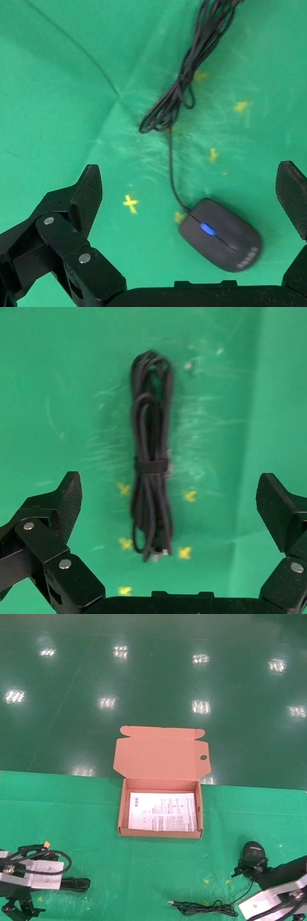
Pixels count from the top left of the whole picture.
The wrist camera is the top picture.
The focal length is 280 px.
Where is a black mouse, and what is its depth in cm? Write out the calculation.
Position in the image: (220, 235)
Opposite edges: (206, 259), (237, 216)
Span in pixels = √((237 - 206)² + (259 - 216)²) = 53 px
Physical span ≈ 6.1 cm
Depth = focal length × physical span / span in pixels = 280 × 6.1 / 53 = 32.2 cm
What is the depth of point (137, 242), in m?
0.306
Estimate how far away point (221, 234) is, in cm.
31.4
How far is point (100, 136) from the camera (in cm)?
26.7
